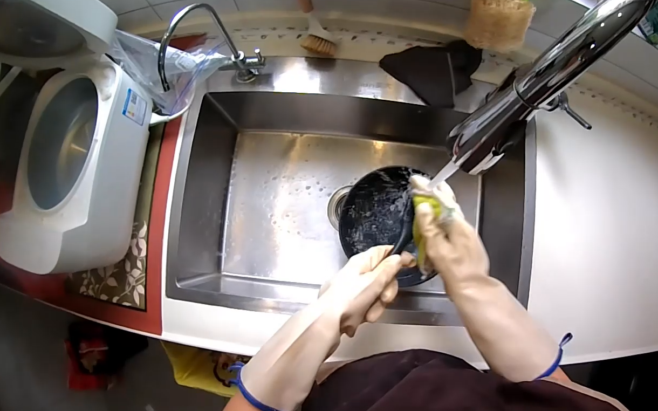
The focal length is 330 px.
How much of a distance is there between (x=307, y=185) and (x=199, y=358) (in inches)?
18.95

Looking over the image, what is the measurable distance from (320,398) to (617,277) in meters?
0.633

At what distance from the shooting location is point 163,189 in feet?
1.811

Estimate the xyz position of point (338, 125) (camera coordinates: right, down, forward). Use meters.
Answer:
(0.025, -0.236, 0.973)

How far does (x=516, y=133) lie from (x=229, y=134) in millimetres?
670

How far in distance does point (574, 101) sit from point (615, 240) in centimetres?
31.6

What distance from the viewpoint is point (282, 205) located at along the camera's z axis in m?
0.778

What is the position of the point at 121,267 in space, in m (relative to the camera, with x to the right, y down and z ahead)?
(-0.402, 0.102, 0.536)

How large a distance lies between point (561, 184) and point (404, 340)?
41.9cm

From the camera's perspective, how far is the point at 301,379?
13.79 inches

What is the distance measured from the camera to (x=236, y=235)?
2.468 ft

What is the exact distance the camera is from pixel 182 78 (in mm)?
499

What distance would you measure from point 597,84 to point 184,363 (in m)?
1.118

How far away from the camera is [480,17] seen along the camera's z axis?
1.262ft

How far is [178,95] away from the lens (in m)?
0.518

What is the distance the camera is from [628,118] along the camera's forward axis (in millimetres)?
515

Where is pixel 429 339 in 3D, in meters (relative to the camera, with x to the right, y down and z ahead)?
(0.148, 0.202, 0.455)

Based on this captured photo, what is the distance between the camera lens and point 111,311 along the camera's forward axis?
53.4cm
